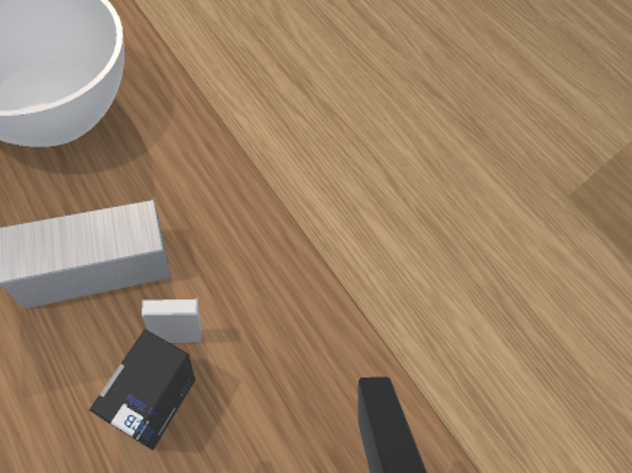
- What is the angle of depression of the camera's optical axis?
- around 62 degrees
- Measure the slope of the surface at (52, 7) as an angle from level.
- around 75 degrees
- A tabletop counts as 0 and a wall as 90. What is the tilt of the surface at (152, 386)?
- around 0 degrees
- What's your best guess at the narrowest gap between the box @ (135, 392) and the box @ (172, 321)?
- around 0.9 centimeters
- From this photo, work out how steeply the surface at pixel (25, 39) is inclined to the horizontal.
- around 63 degrees
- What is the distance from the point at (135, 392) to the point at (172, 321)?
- around 4.3 centimeters
